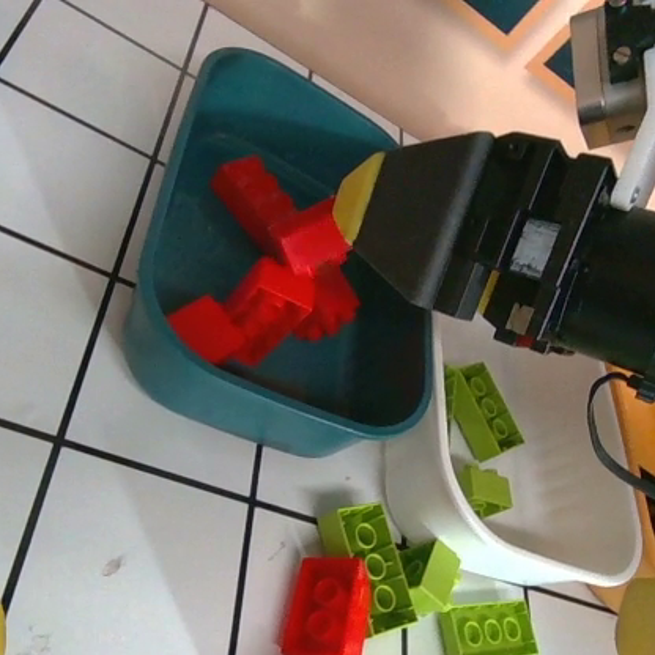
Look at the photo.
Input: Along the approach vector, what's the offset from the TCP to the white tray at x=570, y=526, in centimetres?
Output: 25.9 cm.
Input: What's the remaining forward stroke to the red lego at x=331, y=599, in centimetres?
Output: 14.7 cm.
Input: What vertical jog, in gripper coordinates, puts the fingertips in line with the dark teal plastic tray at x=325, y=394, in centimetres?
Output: 10.1 cm down.
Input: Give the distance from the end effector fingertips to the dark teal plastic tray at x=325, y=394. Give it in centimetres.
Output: 28.2 cm.
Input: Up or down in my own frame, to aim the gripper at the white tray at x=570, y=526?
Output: Down.
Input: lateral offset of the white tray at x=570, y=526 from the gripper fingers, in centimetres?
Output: 17.8 cm right.
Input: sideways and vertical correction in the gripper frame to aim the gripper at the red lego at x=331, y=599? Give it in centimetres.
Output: 1.3 cm right, then 14.8 cm down.
